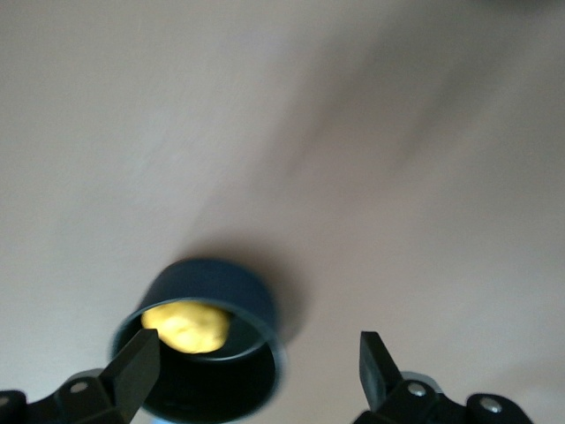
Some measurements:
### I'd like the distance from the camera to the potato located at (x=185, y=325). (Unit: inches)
13.6

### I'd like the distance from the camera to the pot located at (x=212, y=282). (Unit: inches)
13.2

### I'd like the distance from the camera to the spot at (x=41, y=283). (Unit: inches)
15.3

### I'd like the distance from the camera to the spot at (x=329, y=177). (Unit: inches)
13.4

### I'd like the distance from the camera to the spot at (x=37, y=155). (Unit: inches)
13.1

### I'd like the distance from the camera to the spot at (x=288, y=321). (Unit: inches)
16.1

